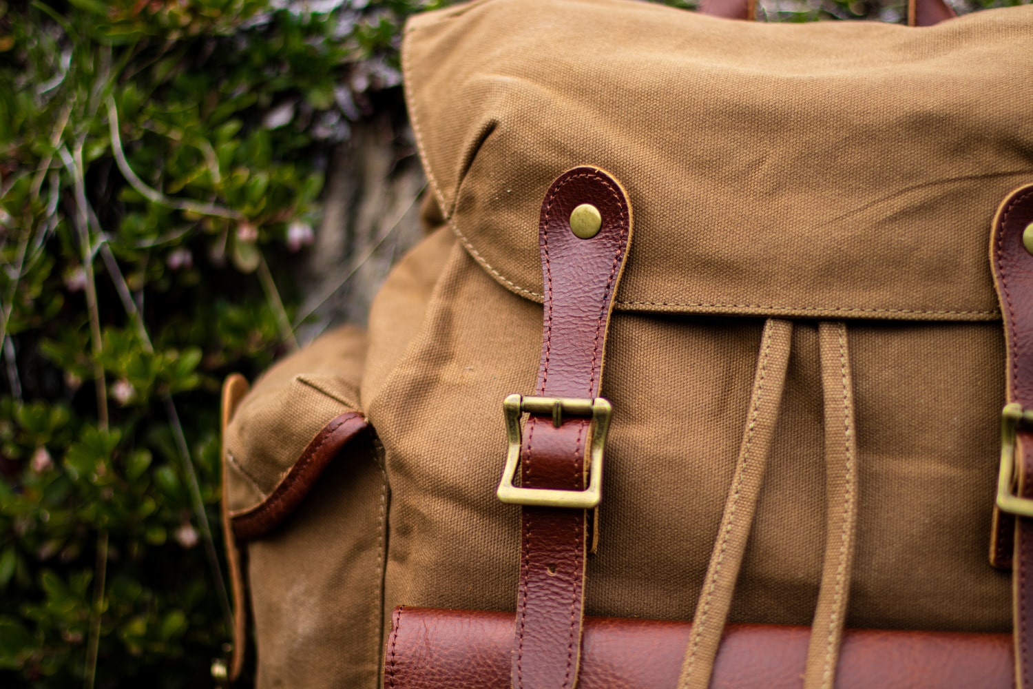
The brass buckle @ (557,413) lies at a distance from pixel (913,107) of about 17.2 cm.
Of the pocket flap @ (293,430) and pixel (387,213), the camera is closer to the pocket flap @ (293,430).
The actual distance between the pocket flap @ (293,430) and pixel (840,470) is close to 21.0 cm.
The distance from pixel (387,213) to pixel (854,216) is 29.6 cm.
